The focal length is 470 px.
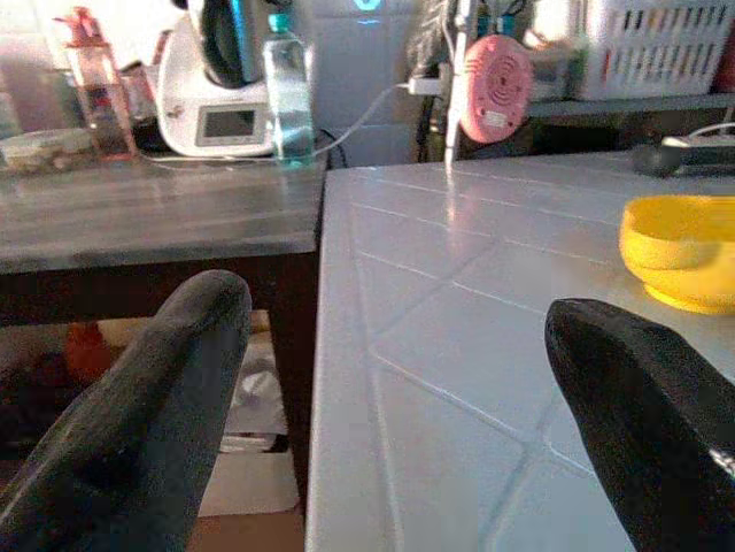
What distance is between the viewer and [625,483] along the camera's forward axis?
0.246 ft

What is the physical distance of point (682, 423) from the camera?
63 millimetres

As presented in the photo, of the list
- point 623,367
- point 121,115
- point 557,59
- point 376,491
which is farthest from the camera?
point 121,115

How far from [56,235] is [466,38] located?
24.46 inches

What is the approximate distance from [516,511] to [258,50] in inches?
33.89

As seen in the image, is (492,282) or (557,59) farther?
(557,59)

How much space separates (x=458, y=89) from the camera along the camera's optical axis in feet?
2.33

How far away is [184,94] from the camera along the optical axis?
846 millimetres

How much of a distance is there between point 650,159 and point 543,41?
359 millimetres

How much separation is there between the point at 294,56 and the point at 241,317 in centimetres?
70.4

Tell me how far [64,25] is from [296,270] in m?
0.76

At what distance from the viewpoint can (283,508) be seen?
3.239 feet

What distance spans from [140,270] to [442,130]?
534mm

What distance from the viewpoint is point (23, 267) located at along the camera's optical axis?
46.5cm

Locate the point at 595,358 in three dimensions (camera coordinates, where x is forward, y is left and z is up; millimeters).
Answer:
(85, -41, -15)

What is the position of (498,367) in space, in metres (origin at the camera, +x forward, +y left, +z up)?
(0.258, -0.070, -0.051)

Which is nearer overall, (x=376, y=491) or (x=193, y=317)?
(x=193, y=317)

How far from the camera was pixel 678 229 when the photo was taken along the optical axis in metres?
0.34

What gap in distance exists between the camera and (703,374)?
0.07m

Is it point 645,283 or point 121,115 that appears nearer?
point 645,283

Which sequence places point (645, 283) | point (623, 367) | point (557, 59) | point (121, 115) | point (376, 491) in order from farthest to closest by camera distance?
point (121, 115) → point (557, 59) → point (645, 283) → point (376, 491) → point (623, 367)

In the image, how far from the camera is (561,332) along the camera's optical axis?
0.10 metres

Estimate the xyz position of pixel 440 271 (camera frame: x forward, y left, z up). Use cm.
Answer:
(38.0, -5.6, 0.3)
